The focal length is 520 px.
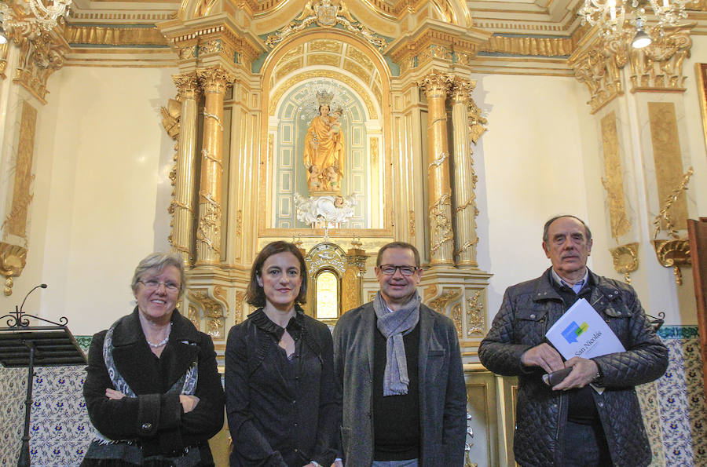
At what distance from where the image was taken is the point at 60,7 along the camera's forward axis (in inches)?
175

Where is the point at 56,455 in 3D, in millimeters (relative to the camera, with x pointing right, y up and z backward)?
(-2534, -1895, -4426)

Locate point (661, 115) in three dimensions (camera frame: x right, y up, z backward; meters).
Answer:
(2.93, 1.12, -4.93)

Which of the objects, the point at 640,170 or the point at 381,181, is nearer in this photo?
the point at 640,170

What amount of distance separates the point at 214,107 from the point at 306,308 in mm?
2176

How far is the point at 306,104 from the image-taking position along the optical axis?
256 inches

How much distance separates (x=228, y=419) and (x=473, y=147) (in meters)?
4.56

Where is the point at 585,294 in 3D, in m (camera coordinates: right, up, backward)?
(0.97, -0.26, -2.17)

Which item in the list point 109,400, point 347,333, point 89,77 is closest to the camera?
point 109,400

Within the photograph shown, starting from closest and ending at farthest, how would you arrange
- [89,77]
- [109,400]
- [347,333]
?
[109,400] < [347,333] < [89,77]

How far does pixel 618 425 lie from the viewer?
1.91 m

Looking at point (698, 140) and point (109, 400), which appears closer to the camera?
point (109, 400)

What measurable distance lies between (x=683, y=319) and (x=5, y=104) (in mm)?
6268

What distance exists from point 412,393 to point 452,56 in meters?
4.45

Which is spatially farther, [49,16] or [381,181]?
[381,181]

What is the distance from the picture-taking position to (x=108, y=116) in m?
5.51

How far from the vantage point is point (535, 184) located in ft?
18.9

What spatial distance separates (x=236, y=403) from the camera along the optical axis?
1.88 metres

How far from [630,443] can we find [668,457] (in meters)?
2.97

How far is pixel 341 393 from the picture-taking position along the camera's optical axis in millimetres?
2043

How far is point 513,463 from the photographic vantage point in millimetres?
4129

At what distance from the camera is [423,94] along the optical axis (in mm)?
5617

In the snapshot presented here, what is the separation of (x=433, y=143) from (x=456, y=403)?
12.0 ft
